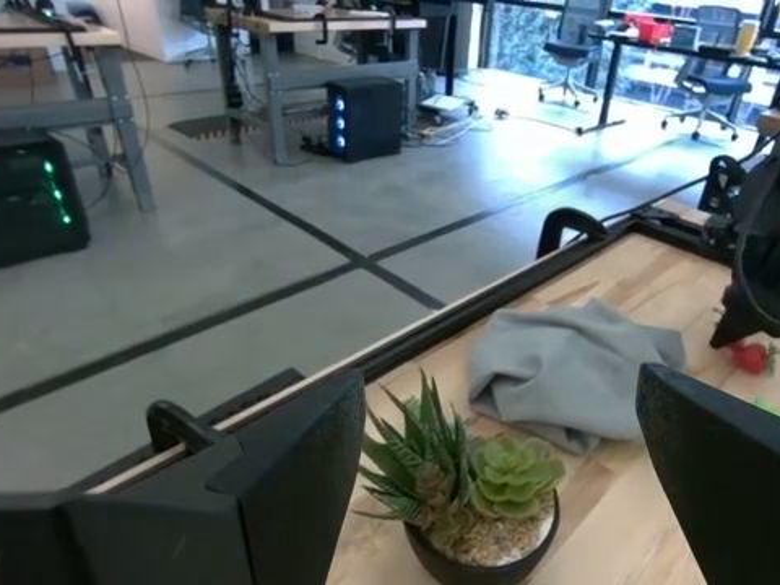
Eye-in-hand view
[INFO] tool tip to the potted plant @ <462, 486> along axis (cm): 16.0
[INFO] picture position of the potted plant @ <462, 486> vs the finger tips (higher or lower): lower
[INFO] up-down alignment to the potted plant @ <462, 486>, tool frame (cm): 15.7 down
